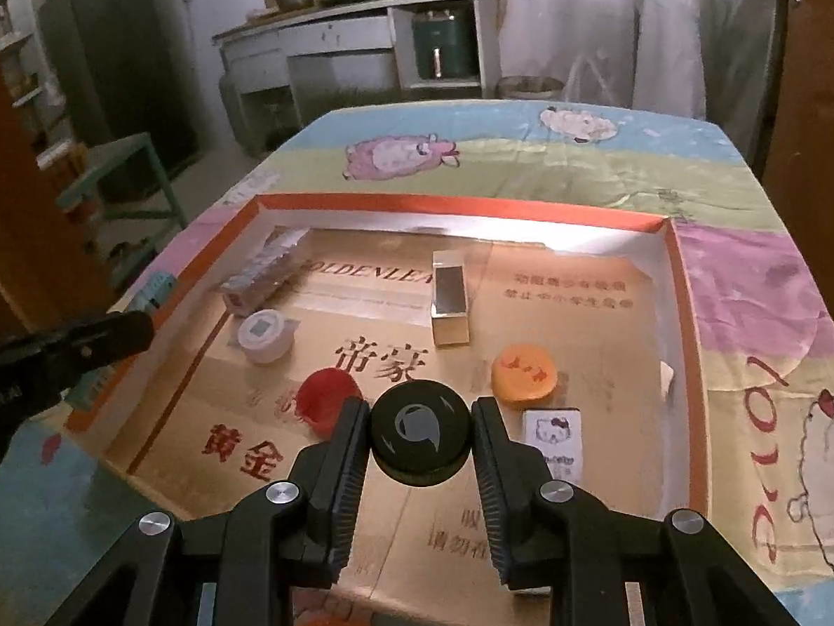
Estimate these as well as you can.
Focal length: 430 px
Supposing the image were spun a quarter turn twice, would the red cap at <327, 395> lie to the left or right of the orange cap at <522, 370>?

right

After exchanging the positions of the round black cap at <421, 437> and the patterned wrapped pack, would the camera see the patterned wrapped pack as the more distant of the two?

no

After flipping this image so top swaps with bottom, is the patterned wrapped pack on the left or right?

left

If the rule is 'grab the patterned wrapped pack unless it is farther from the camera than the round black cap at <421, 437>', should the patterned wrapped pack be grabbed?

no

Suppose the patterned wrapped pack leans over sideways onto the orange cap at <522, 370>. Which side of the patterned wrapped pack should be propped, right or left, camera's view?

right

